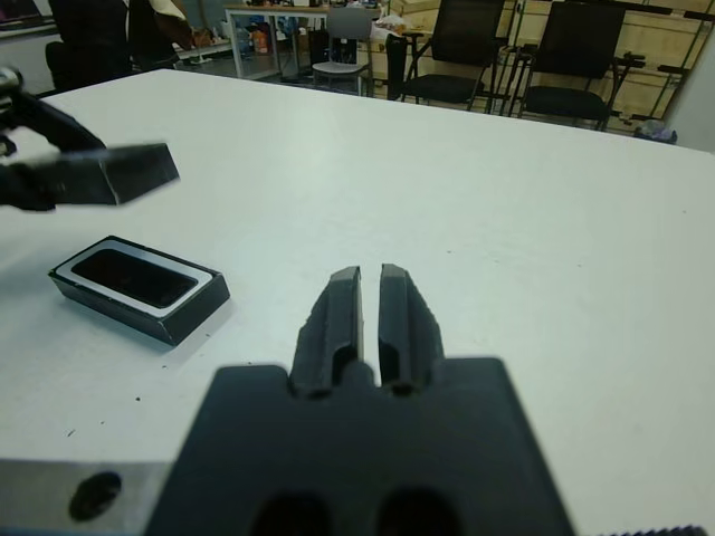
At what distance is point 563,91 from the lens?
2040 millimetres

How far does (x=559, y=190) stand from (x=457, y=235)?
0.155 metres

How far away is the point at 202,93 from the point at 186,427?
0.687 m

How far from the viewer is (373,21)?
2327 millimetres

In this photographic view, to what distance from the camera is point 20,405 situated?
6.57 inches

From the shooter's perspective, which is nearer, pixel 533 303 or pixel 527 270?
pixel 533 303

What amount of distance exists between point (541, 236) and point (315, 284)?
0.660 ft

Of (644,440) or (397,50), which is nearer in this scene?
(644,440)

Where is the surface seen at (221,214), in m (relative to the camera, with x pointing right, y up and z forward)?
(-0.137, 0.067, 0.309)

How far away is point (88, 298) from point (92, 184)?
72mm

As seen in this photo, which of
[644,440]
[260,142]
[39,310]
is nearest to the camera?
[644,440]

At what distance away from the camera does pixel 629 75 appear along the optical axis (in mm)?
2105

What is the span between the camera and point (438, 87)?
2005 millimetres

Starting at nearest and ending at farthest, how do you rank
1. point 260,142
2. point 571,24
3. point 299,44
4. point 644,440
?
1. point 644,440
2. point 260,142
3. point 571,24
4. point 299,44

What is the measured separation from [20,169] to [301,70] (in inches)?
154.23

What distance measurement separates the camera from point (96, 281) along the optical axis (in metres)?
0.208

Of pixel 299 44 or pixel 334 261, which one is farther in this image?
pixel 299 44

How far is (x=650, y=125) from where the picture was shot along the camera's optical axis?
2090mm

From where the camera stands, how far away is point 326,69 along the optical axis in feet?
7.453

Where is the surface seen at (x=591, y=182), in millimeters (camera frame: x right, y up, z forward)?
(251, 118, 373)

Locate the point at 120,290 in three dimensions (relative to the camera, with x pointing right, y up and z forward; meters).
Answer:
(-0.152, -0.003, 0.202)

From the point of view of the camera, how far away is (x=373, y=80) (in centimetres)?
248.7

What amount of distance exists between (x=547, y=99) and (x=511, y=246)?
2.107 meters
